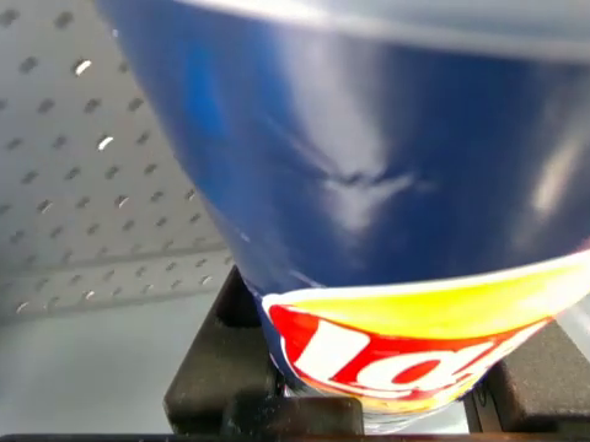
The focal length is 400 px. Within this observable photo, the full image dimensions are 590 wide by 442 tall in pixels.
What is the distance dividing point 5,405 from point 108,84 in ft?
0.730

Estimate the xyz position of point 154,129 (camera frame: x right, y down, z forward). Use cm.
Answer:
(-8.3, -5.5, 25.3)

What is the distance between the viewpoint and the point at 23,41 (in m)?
0.207

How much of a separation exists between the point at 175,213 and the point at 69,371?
13.6 centimetres

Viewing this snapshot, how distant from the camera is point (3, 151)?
24.2cm

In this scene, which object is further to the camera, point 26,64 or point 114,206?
point 114,206

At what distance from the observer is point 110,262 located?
0.315 m

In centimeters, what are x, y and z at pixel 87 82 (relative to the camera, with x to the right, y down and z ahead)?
(-10.9, -7.3, 22.6)

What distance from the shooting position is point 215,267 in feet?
1.137

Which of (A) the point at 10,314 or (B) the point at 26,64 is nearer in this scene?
(B) the point at 26,64

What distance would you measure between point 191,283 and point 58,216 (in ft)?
0.369

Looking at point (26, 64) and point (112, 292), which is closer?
point (26, 64)

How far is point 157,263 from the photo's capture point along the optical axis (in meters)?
0.328

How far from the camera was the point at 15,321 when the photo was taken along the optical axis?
0.330 meters

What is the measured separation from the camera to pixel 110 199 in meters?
0.280

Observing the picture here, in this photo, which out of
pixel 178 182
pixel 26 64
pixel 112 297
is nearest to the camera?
pixel 26 64

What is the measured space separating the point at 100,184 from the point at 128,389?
0.474ft

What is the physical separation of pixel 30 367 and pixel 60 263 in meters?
0.077

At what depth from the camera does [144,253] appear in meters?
0.318

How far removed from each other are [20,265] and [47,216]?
0.163 ft

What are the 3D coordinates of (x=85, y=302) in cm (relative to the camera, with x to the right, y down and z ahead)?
(-16.4, 6.4, 33.5)

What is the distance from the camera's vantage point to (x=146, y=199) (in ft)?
0.939

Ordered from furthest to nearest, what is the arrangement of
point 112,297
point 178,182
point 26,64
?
point 112,297, point 178,182, point 26,64
